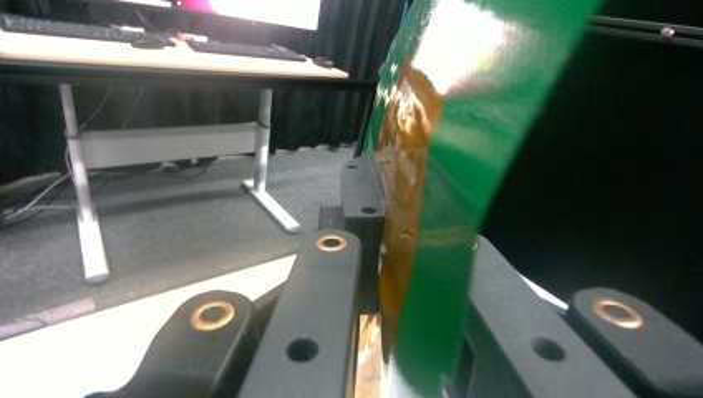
Could you tell me how far apart the spot at pixel (353, 27) and the spot at pixel (88, 246) really are (m)? Roughly is fine.

1.9 meters

Between the spot at pixel (88, 246) and the spot at pixel (353, 27), which is at greater depth?

The spot at pixel (353, 27)

How far off is the spot at pixel (93, 40) from whoever took this picture (m)? Roughly is fine.

1.0 meters

3 meters: is the spot at pixel (126, 269) farther than that from the camera? True or false?

False

